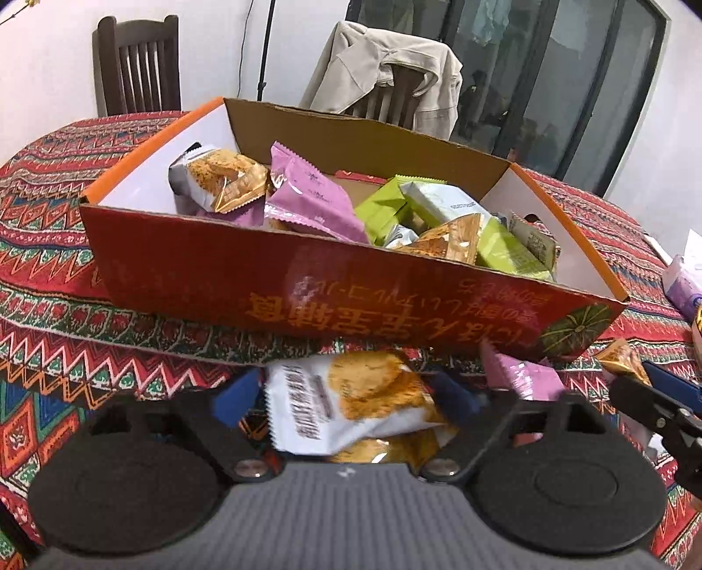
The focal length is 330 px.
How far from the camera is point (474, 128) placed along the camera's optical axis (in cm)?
206.7

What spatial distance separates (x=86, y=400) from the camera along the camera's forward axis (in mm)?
123

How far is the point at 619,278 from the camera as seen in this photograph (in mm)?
333

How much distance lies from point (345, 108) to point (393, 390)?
113.3cm

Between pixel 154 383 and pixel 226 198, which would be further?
pixel 226 198

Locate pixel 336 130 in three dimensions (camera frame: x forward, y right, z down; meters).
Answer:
(0.300, -0.011, -0.162)

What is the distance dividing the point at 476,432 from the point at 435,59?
123.9 centimetres

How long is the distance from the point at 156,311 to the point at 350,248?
11.4cm

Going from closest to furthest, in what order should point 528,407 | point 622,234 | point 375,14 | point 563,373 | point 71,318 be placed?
1. point 528,407
2. point 71,318
3. point 563,373
4. point 622,234
5. point 375,14

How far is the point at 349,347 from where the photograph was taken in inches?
7.30

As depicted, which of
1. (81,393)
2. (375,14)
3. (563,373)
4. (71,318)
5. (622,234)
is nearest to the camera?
(81,393)

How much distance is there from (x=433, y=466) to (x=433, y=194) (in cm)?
21.2

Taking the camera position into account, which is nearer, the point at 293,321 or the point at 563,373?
the point at 293,321

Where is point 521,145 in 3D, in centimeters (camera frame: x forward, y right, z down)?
(192.7, 123.2, -104.1)

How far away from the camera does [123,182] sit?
138mm

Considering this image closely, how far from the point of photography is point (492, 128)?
194.3 cm

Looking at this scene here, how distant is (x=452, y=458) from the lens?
0.063m

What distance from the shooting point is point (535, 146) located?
1.912 m

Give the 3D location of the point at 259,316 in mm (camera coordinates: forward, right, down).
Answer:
(159, -44, 12)

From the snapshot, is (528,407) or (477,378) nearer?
(528,407)

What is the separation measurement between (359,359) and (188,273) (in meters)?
0.087

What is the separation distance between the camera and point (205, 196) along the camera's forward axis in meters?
0.183

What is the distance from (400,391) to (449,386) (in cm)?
2.1
